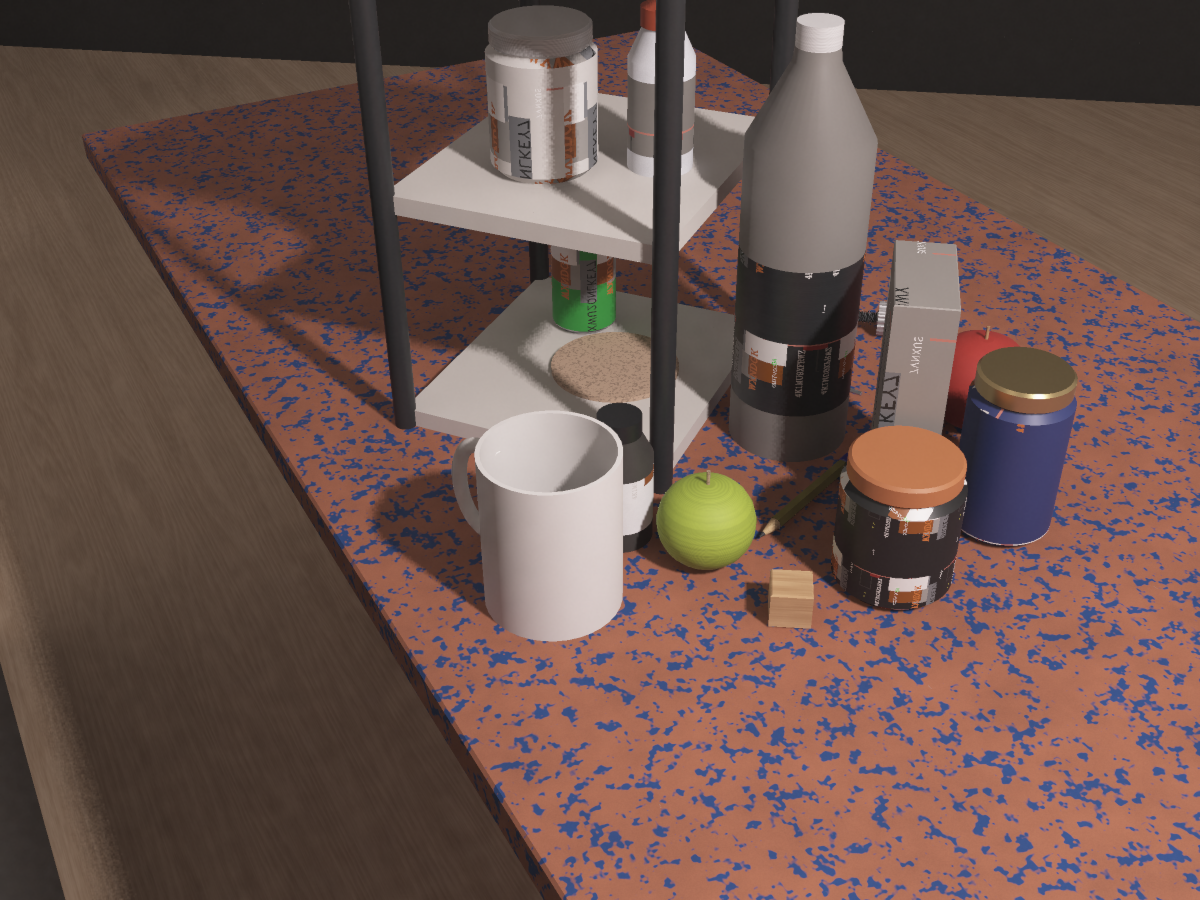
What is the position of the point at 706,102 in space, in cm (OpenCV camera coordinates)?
(12.4, -40.5, 161.4)

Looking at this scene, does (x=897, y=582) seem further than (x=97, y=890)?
No

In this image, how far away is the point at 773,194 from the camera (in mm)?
906

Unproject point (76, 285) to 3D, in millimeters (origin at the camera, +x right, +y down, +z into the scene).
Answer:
(-1002, -315, 2652)

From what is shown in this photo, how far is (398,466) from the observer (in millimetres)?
1017

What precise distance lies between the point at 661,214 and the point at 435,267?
1.494 feet

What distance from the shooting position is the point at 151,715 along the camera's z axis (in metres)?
1.718

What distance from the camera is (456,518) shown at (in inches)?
37.98

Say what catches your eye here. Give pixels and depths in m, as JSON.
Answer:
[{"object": "pencil", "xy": [805, 497], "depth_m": 0.966}, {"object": "coaster", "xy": [605, 367], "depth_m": 1.095}]

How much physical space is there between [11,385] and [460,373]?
5.065ft

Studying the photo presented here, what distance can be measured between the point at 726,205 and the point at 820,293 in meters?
0.465

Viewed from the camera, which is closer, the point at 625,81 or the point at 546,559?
the point at 546,559

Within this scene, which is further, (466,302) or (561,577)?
(466,302)

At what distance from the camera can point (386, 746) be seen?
5.487 feet

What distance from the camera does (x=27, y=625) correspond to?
73.08 inches

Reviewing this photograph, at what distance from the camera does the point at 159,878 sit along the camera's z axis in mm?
1516

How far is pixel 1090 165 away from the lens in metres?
3.082

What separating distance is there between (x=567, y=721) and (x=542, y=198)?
1.181 ft
